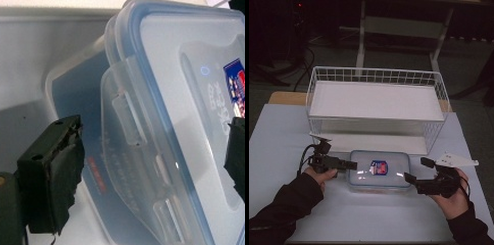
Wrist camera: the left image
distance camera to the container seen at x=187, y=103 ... 10.5cm
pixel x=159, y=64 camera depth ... 9.4cm
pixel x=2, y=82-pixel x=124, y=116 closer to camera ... pixel x=124, y=116
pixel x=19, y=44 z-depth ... 12.9cm
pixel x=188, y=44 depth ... 11.6cm
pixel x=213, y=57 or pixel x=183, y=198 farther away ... pixel x=213, y=57
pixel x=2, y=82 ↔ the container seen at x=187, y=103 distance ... 8.6cm
